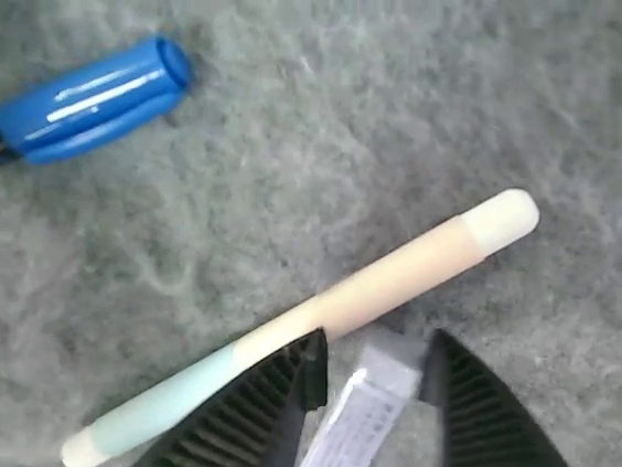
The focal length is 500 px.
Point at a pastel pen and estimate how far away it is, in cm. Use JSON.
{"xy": [364, 289], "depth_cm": 12.0}
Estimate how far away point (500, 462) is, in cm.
8.7
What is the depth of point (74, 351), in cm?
13.3
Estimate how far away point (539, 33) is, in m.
0.104
